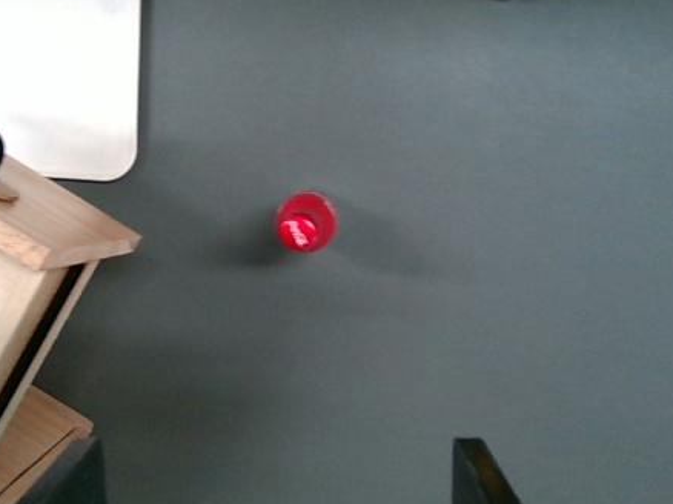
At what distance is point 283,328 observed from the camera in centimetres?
64.6

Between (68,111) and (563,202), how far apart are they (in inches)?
20.81

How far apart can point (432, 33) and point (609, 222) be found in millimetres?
267

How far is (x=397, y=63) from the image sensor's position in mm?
605

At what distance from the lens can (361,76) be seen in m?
0.607

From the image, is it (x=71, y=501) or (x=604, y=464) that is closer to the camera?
(x=71, y=501)

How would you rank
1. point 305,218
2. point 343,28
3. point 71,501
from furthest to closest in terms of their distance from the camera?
1. point 343,28
2. point 305,218
3. point 71,501

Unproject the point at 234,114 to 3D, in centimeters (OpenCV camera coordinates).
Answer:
(-10.7, -14.4, 61.4)

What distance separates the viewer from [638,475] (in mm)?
664

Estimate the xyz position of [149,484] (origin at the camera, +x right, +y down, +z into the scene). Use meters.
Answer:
(-0.216, 0.269, 0.675)

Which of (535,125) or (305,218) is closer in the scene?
(305,218)

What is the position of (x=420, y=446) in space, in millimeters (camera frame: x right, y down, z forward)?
(92, 216, 663)

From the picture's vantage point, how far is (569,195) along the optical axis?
62.1 centimetres

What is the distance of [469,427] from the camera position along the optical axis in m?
0.659

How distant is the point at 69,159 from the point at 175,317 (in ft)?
0.673

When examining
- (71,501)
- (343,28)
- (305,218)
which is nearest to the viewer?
(71,501)

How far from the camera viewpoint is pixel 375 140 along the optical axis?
0.616 m

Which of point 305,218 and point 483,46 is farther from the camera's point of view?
point 483,46

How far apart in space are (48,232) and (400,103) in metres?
0.379

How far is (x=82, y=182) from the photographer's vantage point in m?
0.625

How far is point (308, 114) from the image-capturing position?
0.613 meters

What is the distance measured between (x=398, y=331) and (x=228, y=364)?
0.627 feet

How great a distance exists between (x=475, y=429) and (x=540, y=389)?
0.082m
